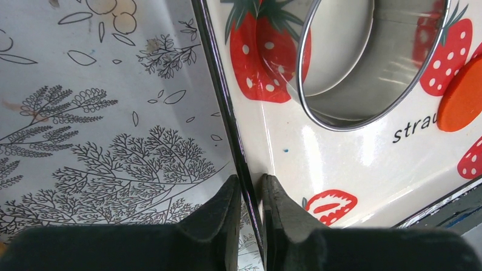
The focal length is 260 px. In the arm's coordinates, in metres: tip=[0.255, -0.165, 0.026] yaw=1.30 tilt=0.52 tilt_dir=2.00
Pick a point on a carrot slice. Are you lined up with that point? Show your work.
Carrot slice: at (473, 91)
Where the gripper would land: (251, 176)
Offset right in the image ≈ 0.189 m
Offset up in the image ≈ 0.027 m
Image right, in the arm's axes = (cos(yaw), sin(yaw)) = (cos(1.30), sin(1.30)) = (0.267, 0.964)
Image up, in the arm's axes = (-sin(yaw), cos(yaw)) = (-0.964, 0.267)
Move = offset right × image right + offset up × image up = 0.189 × (0.267, 0.964) + 0.027 × (-0.964, 0.267) = (0.024, 0.189) m
Target = tip + move = (0.255, -0.165) + (0.024, 0.189) = (0.279, 0.024) m
Distance to move = √(0.024² + 0.189²) = 0.191 m
Lined up (within 0.02 m)? 0.191 ≥ 0.02, so no
